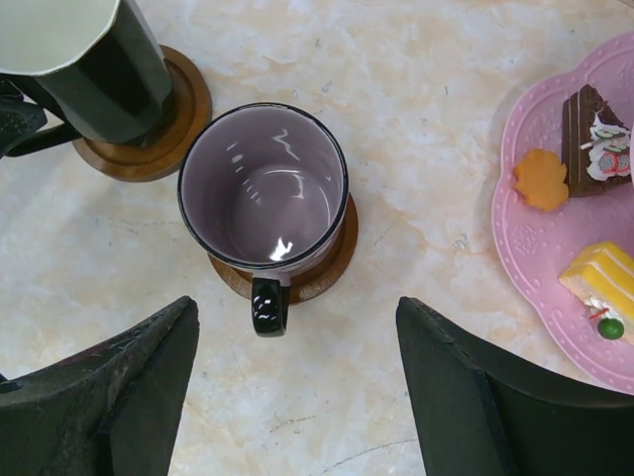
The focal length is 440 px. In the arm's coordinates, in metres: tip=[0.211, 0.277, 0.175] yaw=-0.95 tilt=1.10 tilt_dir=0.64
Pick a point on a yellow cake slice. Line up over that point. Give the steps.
Yellow cake slice: at (606, 278)
Going straight down, the gripper lands at: (312, 326)
Gap right in the image ≈ 0.185 m
Gap up in the image ≈ 0.028 m
Image right, in the arm's axes = (cos(yaw), sin(yaw)) = (cos(-0.95), sin(-0.95)) = (0.582, -0.813)
Image up, in the arm's axes = (-sin(yaw), cos(yaw)) = (0.813, 0.582)
Move = gap right × image right + gap up × image up = 0.185 × (0.582, -0.813) + 0.028 × (0.813, 0.582) = (0.130, -0.134) m
Goal = tip + move = (0.211, 0.277) + (0.130, -0.134) = (0.341, 0.143) m
Length of the move = √(0.130² + (-0.134)²) = 0.187 m
Lined up already (within 0.02 m)? 0.187 ≥ 0.02, so no
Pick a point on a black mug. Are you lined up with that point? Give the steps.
Black mug: at (74, 51)
Going straight down, the gripper lands at: (312, 326)
Gap right in the image ≈ -0.115 m
Gap up in the image ≈ 0.128 m
Image right, in the arm's axes = (cos(yaw), sin(yaw)) = (cos(-0.95), sin(-0.95)) = (0.582, -0.813)
Image up, in the arm's axes = (-sin(yaw), cos(yaw)) = (0.813, 0.582)
Move = gap right × image right + gap up × image up = -0.115 × (0.582, -0.813) + 0.128 × (0.813, 0.582) = (0.037, 0.168) m
Goal = tip + move = (0.211, 0.277) + (0.037, 0.168) = (0.248, 0.445) m
Length of the move = √(0.037² + 0.168²) = 0.172 m
Lined up (within 0.02 m)? 0.172 ≥ 0.02, so no
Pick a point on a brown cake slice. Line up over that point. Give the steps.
Brown cake slice: at (586, 105)
Going straight down, the gripper lands at: (312, 326)
Gap right in the image ≈ 0.181 m
Gap up in the image ≈ 0.141 m
Image right, in the arm's axes = (cos(yaw), sin(yaw)) = (cos(-0.95), sin(-0.95)) = (0.582, -0.813)
Image up, in the arm's axes = (-sin(yaw), cos(yaw)) = (0.813, 0.582)
Move = gap right × image right + gap up × image up = 0.181 × (0.582, -0.813) + 0.141 × (0.813, 0.582) = (0.220, -0.065) m
Goal = tip + move = (0.211, 0.277) + (0.220, -0.065) = (0.431, 0.212) m
Length of the move = √(0.220² + (-0.065)²) = 0.229 m
Lined up already (within 0.02 m)? 0.229 ≥ 0.02, so no
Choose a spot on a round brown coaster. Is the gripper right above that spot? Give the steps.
Round brown coaster: at (130, 164)
Going straight down, the gripper lands at: (312, 326)
Gap right in the image ≈ -0.135 m
Gap up in the image ≈ 0.117 m
Image right, in the arm's axes = (cos(yaw), sin(yaw)) = (cos(-0.95), sin(-0.95)) = (0.582, -0.813)
Image up, in the arm's axes = (-sin(yaw), cos(yaw)) = (0.813, 0.582)
Move = gap right × image right + gap up × image up = -0.135 × (0.582, -0.813) + 0.117 × (0.813, 0.582) = (0.017, 0.178) m
Goal = tip + move = (0.211, 0.277) + (0.017, 0.178) = (0.228, 0.455) m
Length of the move = √(0.017² + 0.178²) = 0.179 m
Lined up (within 0.02 m)? 0.179 ≥ 0.02, so no
